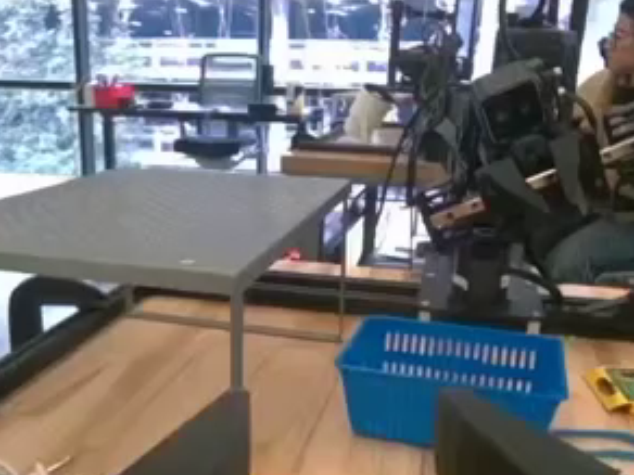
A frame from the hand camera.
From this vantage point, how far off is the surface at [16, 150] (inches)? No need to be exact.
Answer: Close to 175 inches.
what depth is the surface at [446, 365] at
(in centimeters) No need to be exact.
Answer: The camera is 56 centimeters from the surface at [446, 365].
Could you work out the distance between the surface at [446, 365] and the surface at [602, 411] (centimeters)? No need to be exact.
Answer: Looks like 13 centimeters.
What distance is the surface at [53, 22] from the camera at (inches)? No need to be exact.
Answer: 169 inches, roughly.
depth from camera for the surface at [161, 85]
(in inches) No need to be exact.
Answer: 167 inches, roughly.
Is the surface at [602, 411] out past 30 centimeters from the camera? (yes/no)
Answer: Yes
